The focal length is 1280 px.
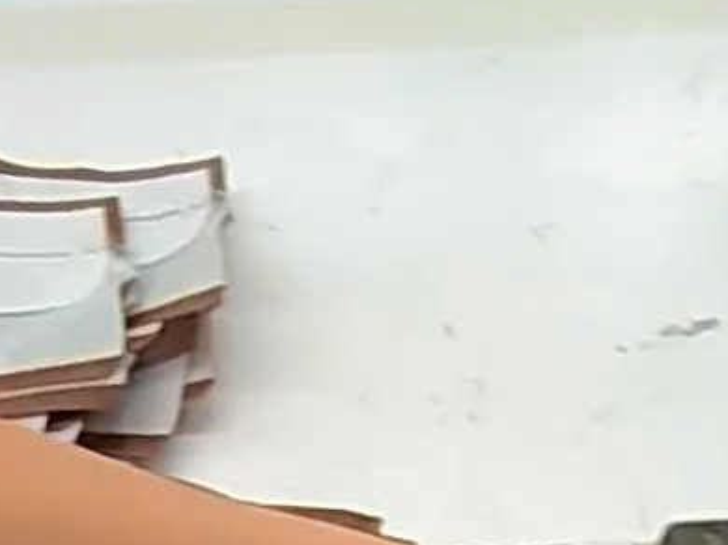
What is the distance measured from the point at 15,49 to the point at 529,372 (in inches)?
13.95

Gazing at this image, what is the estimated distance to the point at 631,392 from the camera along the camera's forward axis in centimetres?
57.5

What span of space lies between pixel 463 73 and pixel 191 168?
0.176 metres

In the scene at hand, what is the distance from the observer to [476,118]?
2.318 ft

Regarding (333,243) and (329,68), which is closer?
(333,243)

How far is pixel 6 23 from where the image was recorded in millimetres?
753

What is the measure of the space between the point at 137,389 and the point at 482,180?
0.230m

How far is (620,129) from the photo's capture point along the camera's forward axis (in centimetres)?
70.7

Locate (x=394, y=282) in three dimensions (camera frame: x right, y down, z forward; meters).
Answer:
(0.015, 0.005, 0.632)

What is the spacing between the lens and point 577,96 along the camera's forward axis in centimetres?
72.3

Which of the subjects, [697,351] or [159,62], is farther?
[159,62]

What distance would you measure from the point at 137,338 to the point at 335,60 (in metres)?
0.241

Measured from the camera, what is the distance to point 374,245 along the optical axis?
0.648 m

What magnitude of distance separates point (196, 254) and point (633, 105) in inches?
10.87

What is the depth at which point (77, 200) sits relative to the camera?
2.033ft

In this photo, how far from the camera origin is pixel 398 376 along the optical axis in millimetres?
582

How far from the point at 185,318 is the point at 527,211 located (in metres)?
0.196

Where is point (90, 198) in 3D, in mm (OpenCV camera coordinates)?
(-134, -36, 619)

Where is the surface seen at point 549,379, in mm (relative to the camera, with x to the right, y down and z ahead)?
(83, 49, 581)

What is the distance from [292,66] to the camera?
721mm
